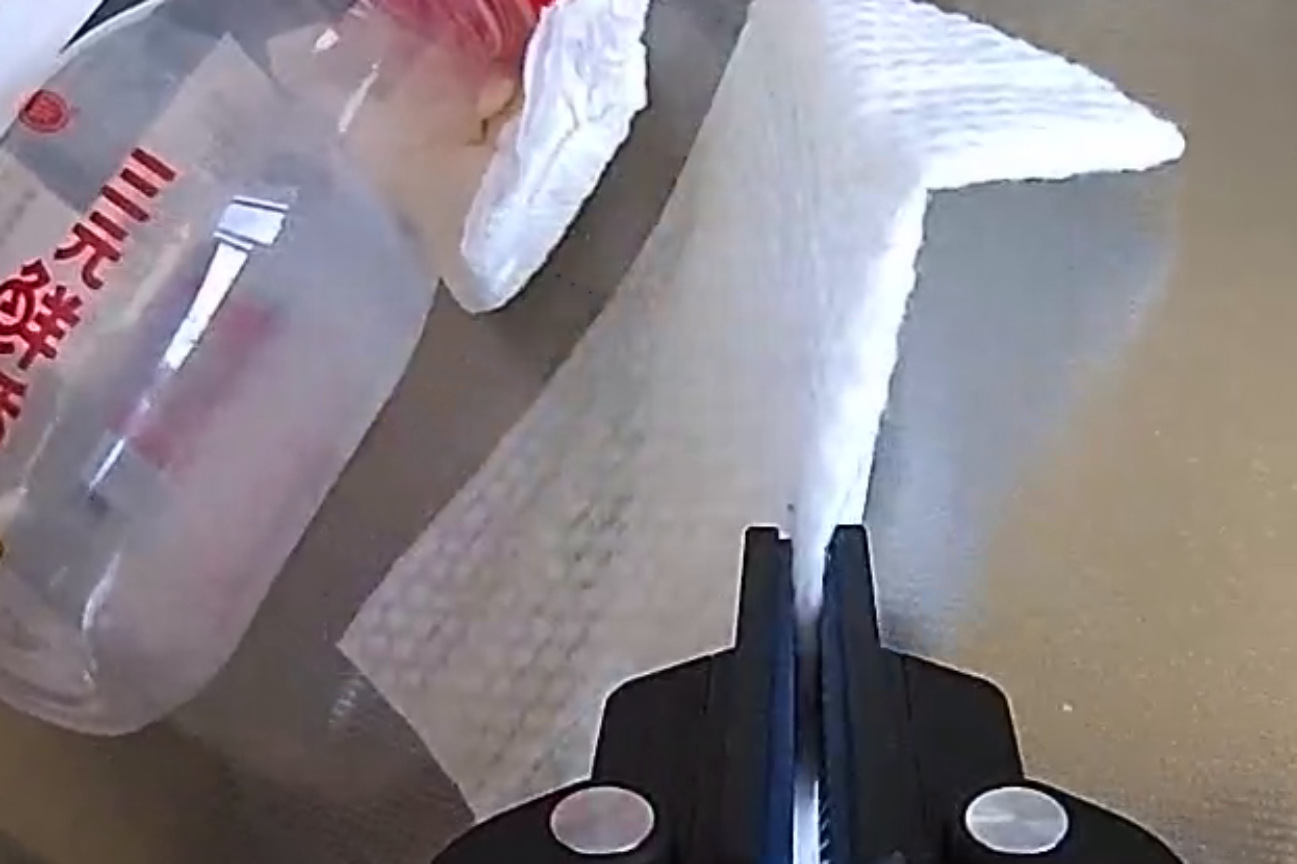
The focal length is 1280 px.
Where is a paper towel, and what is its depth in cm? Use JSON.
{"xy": [725, 388], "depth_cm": 13.4}
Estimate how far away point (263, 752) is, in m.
0.143
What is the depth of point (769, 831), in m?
0.079
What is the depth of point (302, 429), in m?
0.143
